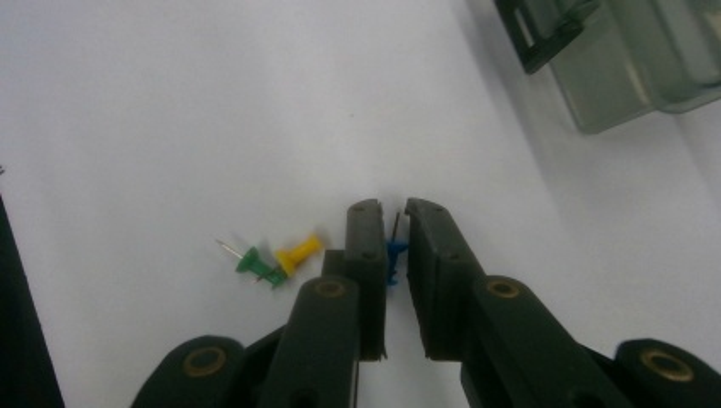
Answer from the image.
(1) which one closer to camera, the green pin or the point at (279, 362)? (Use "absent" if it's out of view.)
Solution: The point at (279, 362).
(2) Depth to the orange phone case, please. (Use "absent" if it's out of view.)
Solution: absent
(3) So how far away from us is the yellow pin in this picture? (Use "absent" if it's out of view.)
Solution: About 0.116 meters.
